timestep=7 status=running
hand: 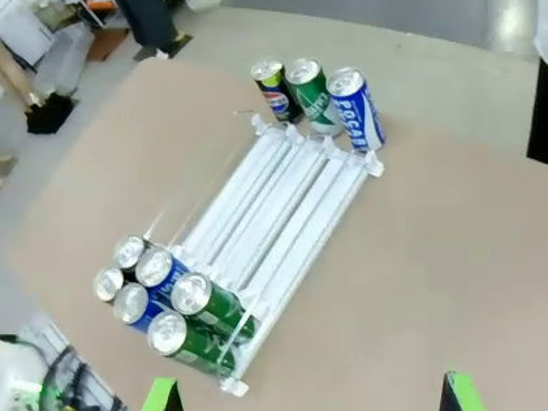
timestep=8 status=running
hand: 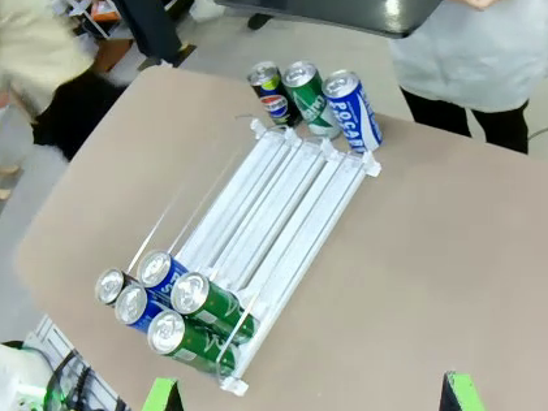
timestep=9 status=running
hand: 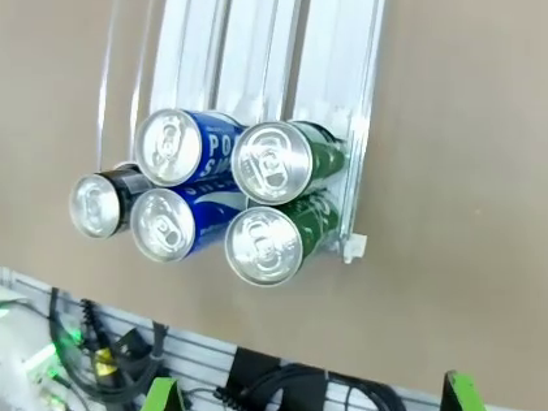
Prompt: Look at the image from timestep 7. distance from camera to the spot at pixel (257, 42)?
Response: The camera is 244 cm from the spot at pixel (257, 42).

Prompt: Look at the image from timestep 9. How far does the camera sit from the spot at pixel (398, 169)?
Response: That's 40 cm.

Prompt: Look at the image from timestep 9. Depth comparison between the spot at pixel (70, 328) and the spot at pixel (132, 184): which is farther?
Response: The spot at pixel (70, 328) is deeper.

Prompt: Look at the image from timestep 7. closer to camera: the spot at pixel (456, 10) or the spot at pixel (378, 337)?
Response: It's the spot at pixel (378, 337).

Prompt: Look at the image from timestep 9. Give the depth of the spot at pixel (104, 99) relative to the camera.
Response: 49 cm or so.

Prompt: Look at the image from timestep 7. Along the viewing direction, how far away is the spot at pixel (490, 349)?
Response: About 49 cm.

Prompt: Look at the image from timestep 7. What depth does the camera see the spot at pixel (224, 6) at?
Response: Looks like 277 cm.

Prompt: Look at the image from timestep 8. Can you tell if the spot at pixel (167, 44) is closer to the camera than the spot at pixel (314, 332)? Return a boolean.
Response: False

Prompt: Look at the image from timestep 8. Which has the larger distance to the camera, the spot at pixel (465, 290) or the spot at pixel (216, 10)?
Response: The spot at pixel (216, 10) is deeper.

